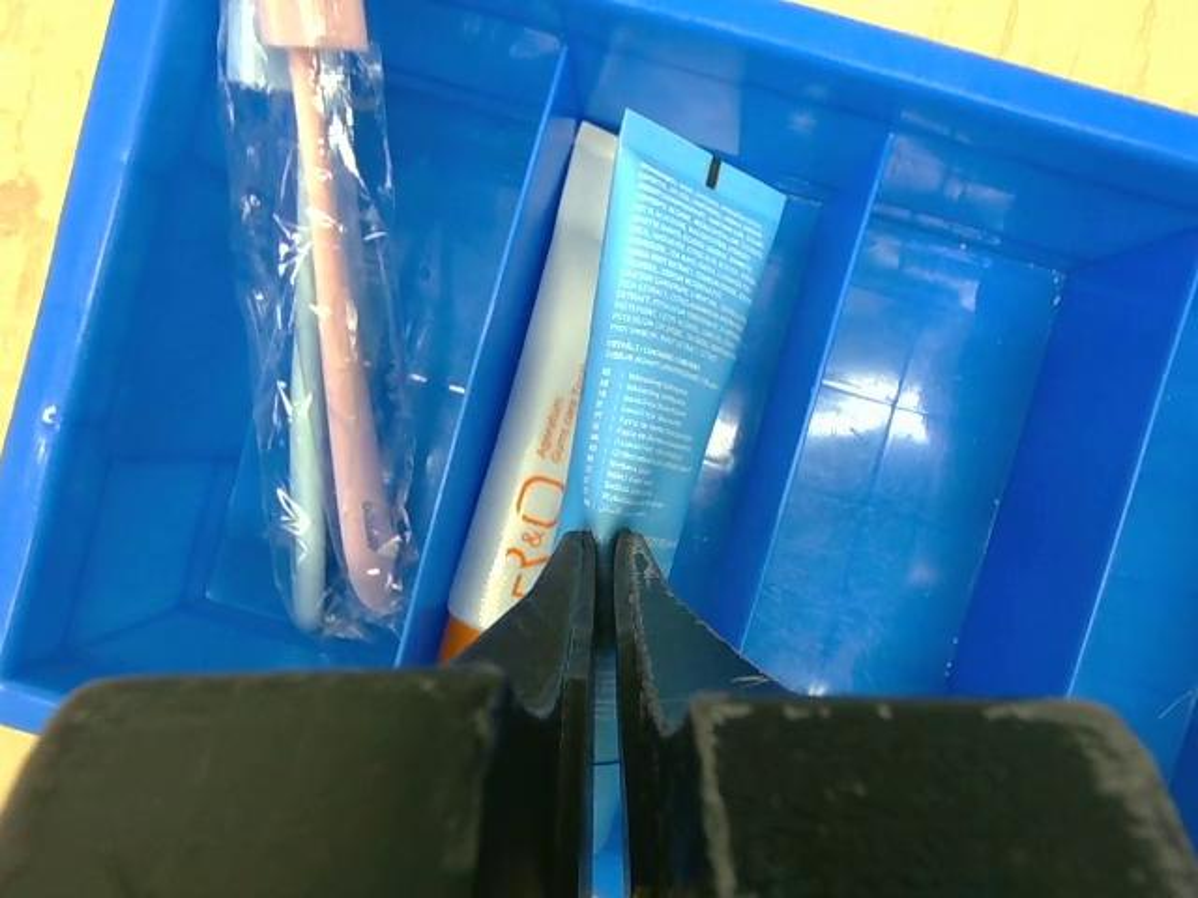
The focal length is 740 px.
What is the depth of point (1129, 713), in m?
0.24
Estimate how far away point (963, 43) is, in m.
0.23
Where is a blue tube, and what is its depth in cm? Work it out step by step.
Pixel: (693, 223)
Edge pixels: (588, 529), (707, 152)
Size in pixels = √((707 - 588)² + (529 - 152)²) = 395 px
Actual size ≈ 7.6 cm
Depth = focal length · actual size / size in pixels = 740 · 7.6 / 395 = 14.2 cm
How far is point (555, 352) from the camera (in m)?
0.21
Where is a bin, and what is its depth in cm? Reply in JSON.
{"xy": [946, 504], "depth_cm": 23.8}
